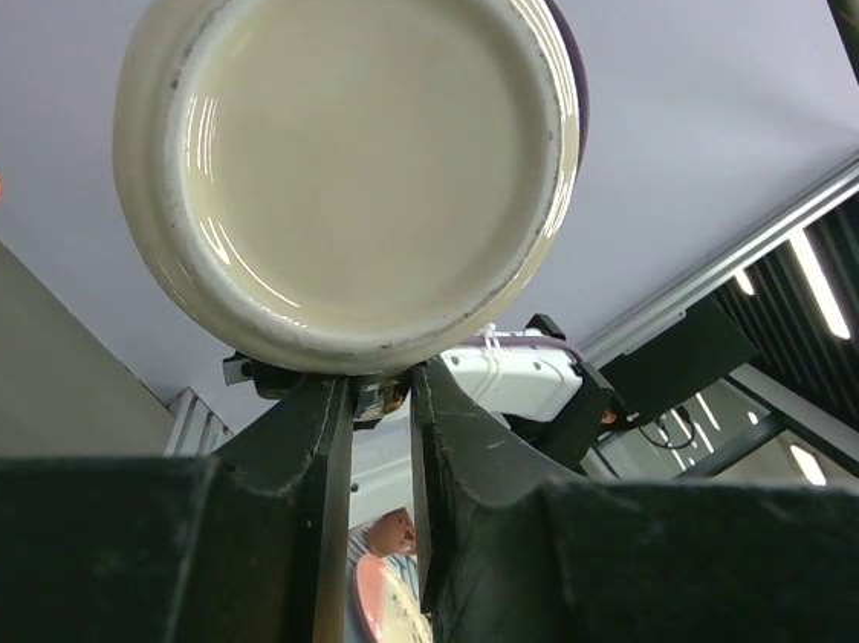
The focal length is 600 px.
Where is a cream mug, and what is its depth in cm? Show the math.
Position in the image: (347, 109)
Opposite edges: (115, 142), (578, 142)
Size in pixels = 578 − 115 = 463 px
Physical size ≈ 8.5 cm
Distance from the camera = focal length × physical size ÷ size in pixels = 600 × 8.5 ÷ 463 = 11.0 cm
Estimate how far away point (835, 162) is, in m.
0.81
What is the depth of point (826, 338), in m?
2.36
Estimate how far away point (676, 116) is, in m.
0.76
